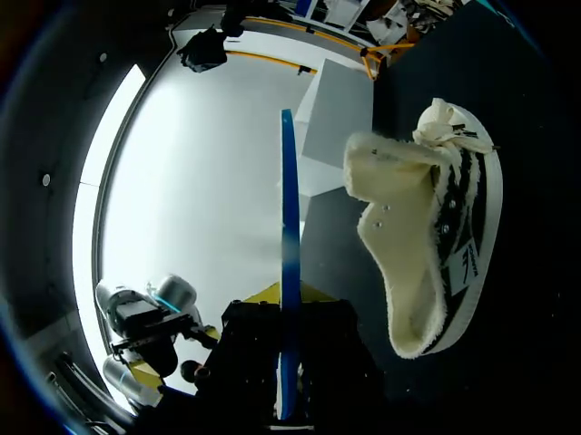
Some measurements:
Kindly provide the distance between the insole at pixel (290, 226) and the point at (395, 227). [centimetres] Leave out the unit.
11.3
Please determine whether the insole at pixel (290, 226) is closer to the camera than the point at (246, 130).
yes
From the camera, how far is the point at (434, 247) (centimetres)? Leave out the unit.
8.6
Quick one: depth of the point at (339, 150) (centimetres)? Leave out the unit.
35.1
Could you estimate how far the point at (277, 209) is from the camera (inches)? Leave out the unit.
62.0
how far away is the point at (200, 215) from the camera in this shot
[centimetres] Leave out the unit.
144.0
